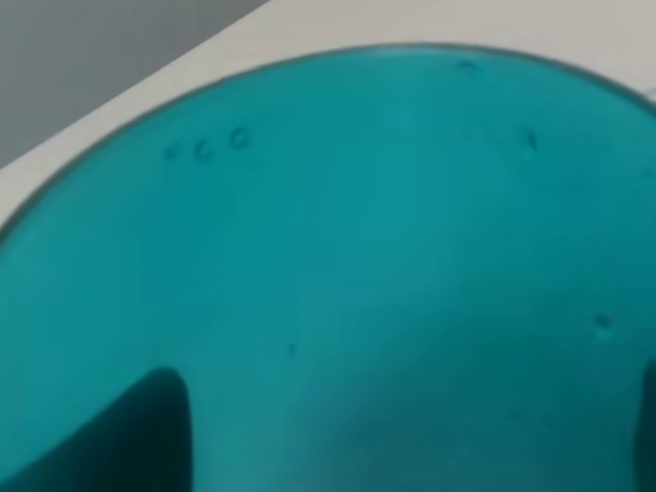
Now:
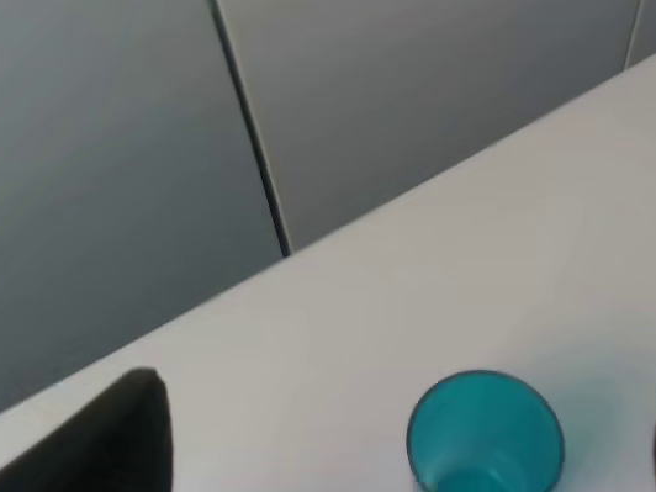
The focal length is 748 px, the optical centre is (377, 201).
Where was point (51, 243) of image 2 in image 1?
out of view
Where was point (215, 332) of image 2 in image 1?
out of view
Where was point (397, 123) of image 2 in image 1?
[105, 43]
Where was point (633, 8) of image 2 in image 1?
out of view
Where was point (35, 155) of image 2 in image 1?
out of view
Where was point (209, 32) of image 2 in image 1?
out of view
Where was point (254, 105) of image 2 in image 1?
out of view
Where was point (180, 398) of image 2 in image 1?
out of view
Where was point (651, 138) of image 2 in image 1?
out of view
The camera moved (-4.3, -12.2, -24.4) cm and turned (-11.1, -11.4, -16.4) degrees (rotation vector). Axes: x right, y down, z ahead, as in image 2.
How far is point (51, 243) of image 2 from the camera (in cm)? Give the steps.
Match in image 1: out of view, so can't triangulate
Depth ≈ 53.7 cm
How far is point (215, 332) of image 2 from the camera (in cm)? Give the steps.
Match in image 1: out of view, so can't triangulate
Depth ≈ 47.8 cm
